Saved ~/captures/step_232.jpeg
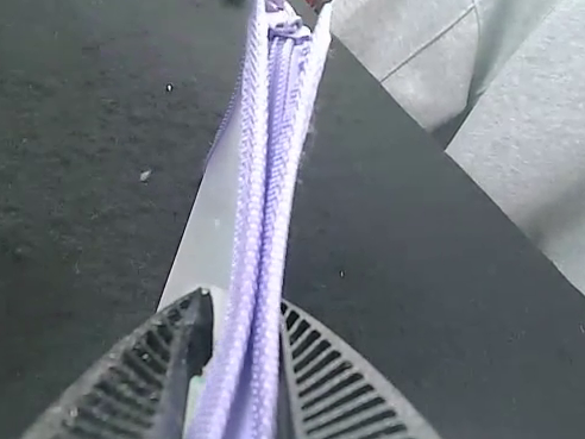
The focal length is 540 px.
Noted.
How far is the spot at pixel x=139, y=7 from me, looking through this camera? 47.2 centimetres.
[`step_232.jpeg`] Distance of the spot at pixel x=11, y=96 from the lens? 33.9 centimetres.
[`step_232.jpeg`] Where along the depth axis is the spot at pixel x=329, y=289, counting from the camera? 34.3 centimetres.
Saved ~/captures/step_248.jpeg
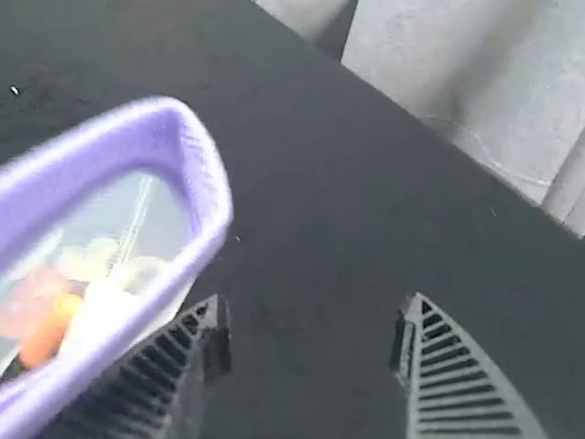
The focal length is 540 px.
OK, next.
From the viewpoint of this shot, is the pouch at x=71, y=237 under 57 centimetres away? Yes.
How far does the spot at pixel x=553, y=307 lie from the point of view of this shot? 39.4 centimetres.
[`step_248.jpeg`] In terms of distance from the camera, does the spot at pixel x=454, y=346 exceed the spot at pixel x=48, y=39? No.
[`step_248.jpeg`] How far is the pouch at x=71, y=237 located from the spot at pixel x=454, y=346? 28.2 centimetres.
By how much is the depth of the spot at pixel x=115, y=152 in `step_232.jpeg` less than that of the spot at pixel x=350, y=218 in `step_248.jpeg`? 5.5 centimetres.
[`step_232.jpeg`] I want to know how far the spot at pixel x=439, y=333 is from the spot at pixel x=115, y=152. 24.4 centimetres.
